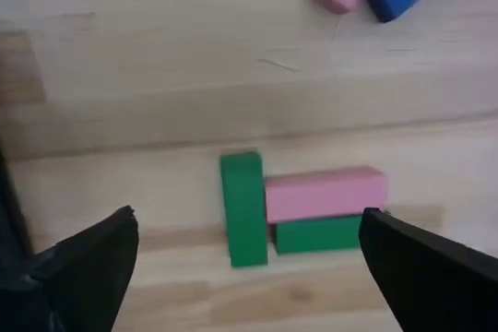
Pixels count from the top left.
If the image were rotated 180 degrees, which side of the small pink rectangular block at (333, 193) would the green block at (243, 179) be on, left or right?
Right

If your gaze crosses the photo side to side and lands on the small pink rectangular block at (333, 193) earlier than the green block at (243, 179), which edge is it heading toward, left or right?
Left

